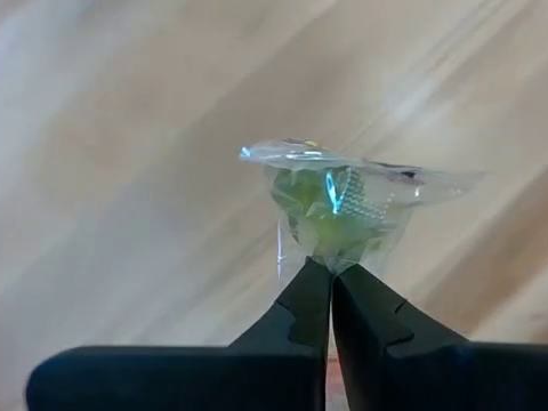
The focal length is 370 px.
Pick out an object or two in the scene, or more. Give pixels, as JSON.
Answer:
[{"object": "green clear-wrapped candy", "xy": [332, 211]}]

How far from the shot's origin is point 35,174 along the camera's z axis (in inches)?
6.96

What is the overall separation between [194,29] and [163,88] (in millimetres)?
31

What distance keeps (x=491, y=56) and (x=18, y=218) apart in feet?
0.79

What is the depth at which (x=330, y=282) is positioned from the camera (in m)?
0.09

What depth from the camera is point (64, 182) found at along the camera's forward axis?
0.18m

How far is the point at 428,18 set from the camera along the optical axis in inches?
6.84

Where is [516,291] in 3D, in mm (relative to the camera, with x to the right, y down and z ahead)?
(129, 46, 188)

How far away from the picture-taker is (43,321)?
0.602 feet

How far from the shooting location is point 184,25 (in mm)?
172

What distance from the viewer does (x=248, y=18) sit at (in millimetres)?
172

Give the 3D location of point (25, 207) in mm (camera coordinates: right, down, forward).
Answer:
(-115, 1, 178)

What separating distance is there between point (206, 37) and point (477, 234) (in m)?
0.17

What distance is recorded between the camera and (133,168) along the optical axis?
0.18 m

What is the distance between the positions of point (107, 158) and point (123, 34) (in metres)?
0.06
